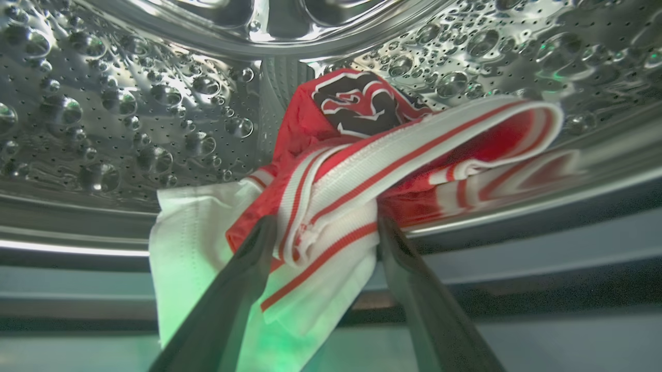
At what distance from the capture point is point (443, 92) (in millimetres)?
245

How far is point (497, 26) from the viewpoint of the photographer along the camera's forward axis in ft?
0.680
